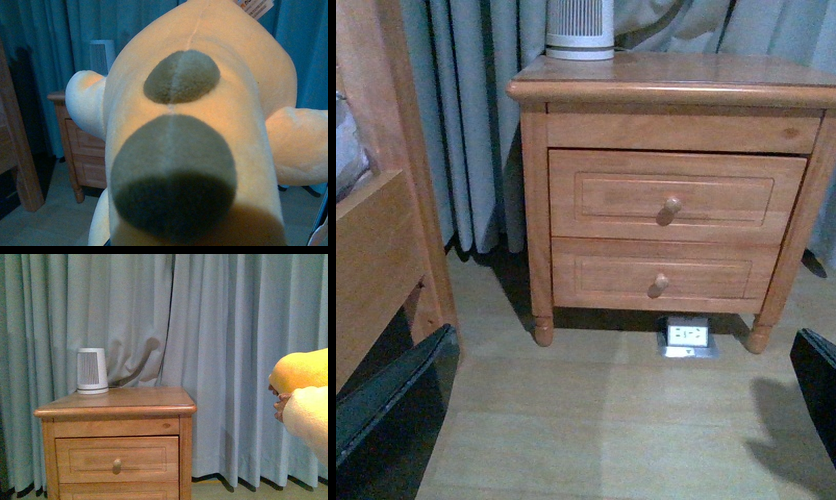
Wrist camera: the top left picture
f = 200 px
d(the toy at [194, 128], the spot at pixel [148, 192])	1.1 inches
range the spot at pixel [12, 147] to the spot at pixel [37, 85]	18.6 inches
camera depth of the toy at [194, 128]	3.0 inches
